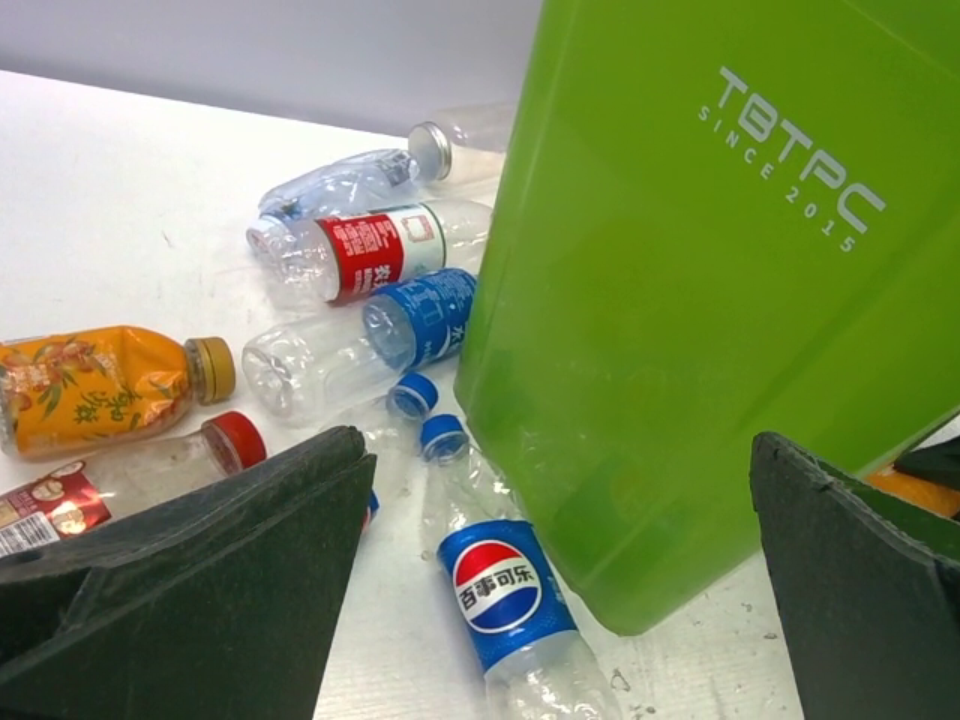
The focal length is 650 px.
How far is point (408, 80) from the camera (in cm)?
64.1
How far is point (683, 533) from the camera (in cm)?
32.4
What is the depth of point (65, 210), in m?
0.48
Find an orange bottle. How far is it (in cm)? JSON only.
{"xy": [89, 389], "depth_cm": 35.0}
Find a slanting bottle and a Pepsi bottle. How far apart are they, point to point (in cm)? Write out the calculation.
Slanting bottle: pixel (134, 476), depth ≈ 33.5 cm
Pepsi bottle: pixel (543, 681), depth ≈ 34.2 cm
Offset in the image plane ≈ 24.0 cm
Depth offset = 34.2 - 33.5 = 0.7 cm
Straight-line distance = √(offset in the image plane² + depth offset²) = √(24.0² + 0.7²) = 24.0 cm
